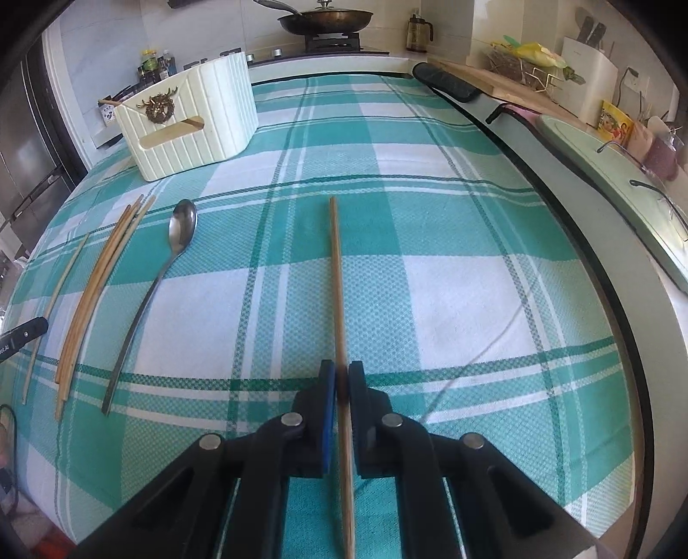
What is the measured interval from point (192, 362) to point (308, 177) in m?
0.183

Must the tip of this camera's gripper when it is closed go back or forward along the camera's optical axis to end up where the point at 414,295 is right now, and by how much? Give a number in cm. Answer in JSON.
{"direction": "forward", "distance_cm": 2.2}

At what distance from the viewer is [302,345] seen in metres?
0.139

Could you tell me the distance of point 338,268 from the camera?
0.162m

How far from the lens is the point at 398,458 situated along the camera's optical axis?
0.060 meters

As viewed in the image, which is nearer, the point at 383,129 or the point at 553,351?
the point at 553,351

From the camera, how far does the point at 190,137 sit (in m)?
0.224

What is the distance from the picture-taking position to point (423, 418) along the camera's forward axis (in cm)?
11.4

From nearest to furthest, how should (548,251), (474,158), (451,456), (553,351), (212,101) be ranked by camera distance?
(451,456)
(553,351)
(548,251)
(212,101)
(474,158)

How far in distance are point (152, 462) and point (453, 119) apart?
0.510m

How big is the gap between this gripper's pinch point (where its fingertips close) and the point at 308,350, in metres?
0.021

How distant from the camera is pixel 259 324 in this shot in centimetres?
14.6

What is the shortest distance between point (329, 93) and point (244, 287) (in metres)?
0.456

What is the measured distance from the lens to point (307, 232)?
0.601ft

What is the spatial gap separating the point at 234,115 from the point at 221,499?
1.065 ft

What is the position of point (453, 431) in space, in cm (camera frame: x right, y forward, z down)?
(5.6, 10.9, 6.5)

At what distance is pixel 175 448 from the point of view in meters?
0.106

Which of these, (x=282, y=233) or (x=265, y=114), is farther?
(x=265, y=114)

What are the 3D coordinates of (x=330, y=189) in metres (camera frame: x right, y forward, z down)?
(-0.008, 0.211, -0.092)

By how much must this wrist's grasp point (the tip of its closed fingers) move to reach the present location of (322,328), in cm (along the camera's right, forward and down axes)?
(-1.0, 1.5, -2.0)

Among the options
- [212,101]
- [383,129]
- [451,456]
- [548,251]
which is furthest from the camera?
[383,129]

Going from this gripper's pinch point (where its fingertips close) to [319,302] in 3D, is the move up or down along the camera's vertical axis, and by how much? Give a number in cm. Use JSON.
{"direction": "up", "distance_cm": 3.3}

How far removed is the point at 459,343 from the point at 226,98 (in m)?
0.310

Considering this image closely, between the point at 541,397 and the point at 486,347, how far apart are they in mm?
48

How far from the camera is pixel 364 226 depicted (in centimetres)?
18.4

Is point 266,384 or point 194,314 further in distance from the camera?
point 194,314

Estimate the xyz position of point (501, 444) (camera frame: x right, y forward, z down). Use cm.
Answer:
(8.2, 10.1, 7.5)
